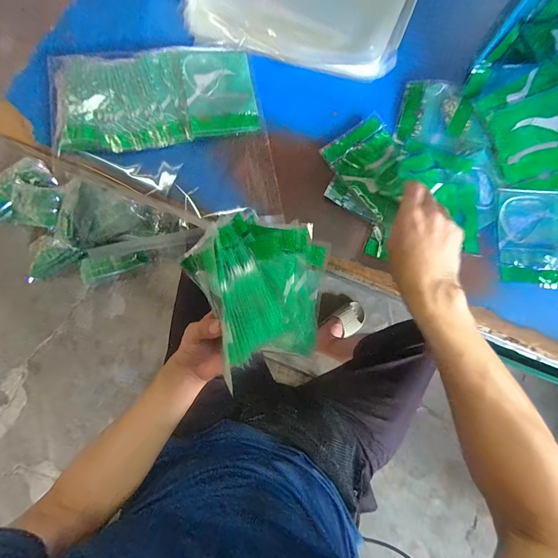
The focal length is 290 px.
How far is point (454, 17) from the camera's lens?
0.427 m

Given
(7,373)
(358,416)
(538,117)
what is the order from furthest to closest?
1. (7,373)
2. (358,416)
3. (538,117)

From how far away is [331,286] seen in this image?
1148 millimetres

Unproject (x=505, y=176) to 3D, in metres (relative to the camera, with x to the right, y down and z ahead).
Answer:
(0.323, -0.146, 0.417)

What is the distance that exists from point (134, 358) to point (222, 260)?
3.248 feet

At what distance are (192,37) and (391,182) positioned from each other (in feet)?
1.256

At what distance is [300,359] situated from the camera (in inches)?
45.24

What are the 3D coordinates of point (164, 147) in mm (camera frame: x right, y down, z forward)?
(-165, -190, 421)

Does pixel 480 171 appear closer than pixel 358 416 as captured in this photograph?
Yes

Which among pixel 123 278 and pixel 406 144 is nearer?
pixel 406 144

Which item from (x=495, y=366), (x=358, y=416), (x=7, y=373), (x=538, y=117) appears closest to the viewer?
(x=495, y=366)

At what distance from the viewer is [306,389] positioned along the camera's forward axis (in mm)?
549

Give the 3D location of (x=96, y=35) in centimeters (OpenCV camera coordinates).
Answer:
(-27.4, -36.4, 43.8)

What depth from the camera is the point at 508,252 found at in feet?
1.344

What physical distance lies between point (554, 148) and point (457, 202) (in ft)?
0.476

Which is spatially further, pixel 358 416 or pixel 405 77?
pixel 358 416

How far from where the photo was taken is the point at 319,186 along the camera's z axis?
0.439 m

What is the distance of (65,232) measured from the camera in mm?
1007

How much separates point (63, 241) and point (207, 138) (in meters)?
0.895

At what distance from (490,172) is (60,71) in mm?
629

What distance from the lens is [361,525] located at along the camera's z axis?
857 millimetres

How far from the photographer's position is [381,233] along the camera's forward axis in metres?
0.408

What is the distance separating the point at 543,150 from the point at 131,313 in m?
1.205
